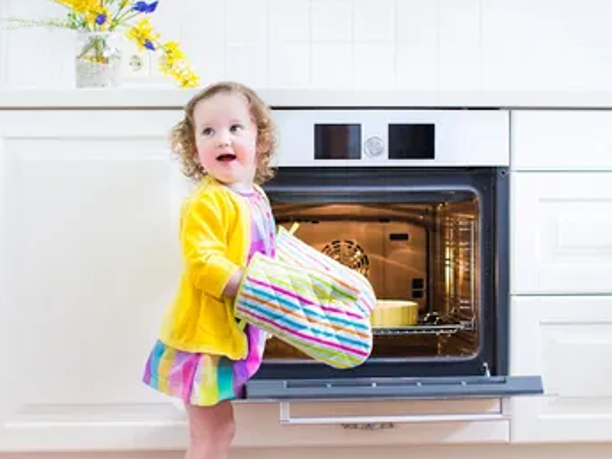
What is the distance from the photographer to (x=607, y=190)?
2417 mm

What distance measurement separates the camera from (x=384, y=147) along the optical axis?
2.37m

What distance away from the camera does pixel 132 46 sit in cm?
292

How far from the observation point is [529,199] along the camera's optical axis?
2406 mm

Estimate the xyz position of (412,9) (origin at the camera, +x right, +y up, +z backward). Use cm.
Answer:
(26, 54, -302)

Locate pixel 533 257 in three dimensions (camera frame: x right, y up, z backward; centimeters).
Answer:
(45, -6, -241)

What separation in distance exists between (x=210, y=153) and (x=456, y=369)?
0.65m

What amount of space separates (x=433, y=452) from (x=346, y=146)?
0.65 m

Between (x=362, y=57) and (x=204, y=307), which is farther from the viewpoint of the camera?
(x=362, y=57)

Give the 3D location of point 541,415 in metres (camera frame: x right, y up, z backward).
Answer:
(0.47, -0.37, -2.42)

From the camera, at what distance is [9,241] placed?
7.84ft

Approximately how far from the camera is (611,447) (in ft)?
8.19

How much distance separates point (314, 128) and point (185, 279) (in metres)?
0.41

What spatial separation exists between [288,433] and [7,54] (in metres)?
1.18

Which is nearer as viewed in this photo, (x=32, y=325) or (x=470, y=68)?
(x=32, y=325)

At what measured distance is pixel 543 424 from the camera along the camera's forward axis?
7.93ft

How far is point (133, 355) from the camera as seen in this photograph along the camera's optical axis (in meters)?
2.39

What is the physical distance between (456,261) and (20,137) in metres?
0.89

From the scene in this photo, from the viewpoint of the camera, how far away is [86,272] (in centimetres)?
239

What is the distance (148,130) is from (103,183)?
5.2 inches

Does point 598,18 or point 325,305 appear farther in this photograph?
point 598,18
